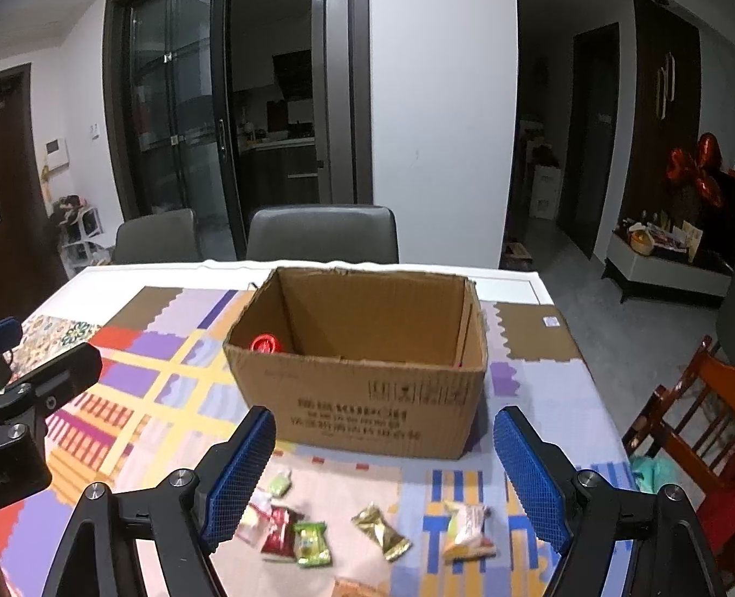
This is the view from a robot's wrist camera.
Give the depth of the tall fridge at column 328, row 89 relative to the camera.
137 cm
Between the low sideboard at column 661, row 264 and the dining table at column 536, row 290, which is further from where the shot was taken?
the low sideboard
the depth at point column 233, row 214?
166 cm
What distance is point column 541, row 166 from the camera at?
294 cm
